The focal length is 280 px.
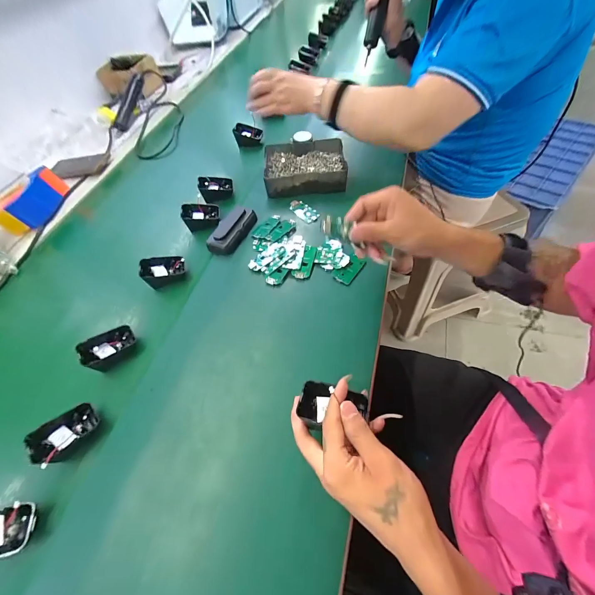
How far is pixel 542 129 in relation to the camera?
55.9 cm

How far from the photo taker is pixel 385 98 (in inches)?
19.46

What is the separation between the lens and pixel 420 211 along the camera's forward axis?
341mm

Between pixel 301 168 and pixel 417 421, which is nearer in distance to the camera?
pixel 417 421

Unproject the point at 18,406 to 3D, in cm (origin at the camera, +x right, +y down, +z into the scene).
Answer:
(-54.6, 21.3, 55.0)

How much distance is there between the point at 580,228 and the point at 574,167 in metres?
0.781

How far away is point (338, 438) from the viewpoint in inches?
9.64

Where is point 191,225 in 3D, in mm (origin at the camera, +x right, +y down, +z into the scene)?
(-201, -136, 535)

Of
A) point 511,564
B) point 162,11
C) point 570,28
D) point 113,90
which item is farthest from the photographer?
point 162,11

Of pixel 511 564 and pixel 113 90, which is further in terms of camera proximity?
pixel 113 90

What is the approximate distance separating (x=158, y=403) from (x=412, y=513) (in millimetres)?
328

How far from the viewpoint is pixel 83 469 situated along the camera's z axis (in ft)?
1.166

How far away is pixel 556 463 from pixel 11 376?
0.880m

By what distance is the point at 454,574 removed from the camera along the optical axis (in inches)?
7.80

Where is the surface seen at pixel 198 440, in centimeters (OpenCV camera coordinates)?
(-11.7, 17.0, 33.4)

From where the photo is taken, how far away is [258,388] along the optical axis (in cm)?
36.5

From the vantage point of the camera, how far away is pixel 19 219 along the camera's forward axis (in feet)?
1.924

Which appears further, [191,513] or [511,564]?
[511,564]

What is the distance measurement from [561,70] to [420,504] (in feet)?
2.231

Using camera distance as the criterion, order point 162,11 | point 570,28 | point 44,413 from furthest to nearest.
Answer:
point 162,11 → point 44,413 → point 570,28

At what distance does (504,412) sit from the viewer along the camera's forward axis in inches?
16.42

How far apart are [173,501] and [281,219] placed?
438mm

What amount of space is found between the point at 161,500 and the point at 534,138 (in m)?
0.871
